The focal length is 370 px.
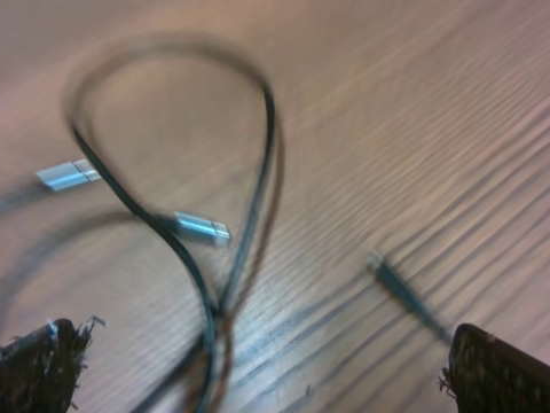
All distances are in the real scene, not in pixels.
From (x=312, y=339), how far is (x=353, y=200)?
0.239 feet

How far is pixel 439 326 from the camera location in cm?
16.8

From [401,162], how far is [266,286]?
9.9 cm

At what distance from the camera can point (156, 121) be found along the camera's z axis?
225mm

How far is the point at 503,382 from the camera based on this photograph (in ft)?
0.24

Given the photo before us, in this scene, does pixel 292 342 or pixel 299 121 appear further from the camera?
pixel 299 121

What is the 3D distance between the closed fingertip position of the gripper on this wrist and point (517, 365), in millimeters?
53

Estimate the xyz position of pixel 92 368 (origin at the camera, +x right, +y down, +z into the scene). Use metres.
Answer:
(-0.084, 0.074, 0.169)

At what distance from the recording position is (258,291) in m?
0.18

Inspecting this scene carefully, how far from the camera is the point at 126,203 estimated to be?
20.3 cm

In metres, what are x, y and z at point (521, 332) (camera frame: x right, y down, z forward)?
(0.109, 0.056, 0.165)

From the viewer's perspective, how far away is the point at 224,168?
0.21 meters

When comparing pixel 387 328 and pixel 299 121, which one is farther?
pixel 299 121

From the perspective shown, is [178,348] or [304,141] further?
[304,141]

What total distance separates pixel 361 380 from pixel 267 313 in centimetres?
5.0

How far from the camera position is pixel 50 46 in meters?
0.26

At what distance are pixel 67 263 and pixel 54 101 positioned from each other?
0.368 ft

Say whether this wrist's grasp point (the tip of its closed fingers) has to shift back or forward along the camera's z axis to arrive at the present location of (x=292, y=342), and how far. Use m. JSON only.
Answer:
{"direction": "forward", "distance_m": 0.074}

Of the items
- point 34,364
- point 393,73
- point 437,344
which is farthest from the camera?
point 393,73

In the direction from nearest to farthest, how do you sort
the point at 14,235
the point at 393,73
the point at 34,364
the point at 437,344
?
the point at 34,364 → the point at 437,344 → the point at 14,235 → the point at 393,73

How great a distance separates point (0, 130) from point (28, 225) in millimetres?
75

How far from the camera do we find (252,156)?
8.28 inches

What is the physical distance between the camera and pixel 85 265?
19.0cm

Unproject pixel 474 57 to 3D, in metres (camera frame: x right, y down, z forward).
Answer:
(0.124, -0.092, 0.230)

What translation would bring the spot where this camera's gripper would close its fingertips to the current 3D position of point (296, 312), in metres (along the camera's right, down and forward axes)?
(0.011, 0.015, 0.079)

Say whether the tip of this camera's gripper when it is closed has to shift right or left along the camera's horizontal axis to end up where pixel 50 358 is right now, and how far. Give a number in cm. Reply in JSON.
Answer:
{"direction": "left", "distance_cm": 4.6}

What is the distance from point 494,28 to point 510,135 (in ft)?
0.27
